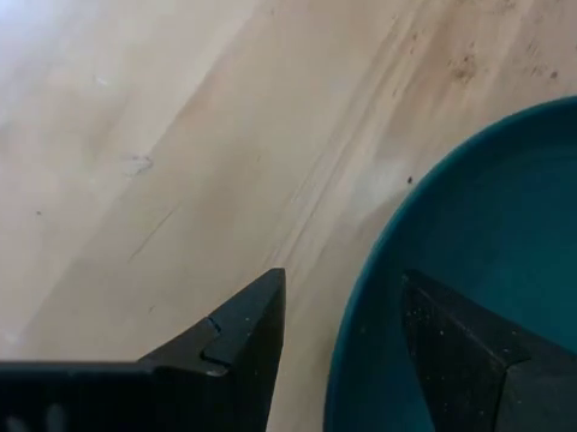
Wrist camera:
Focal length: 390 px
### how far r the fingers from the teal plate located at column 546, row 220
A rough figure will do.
0.08m

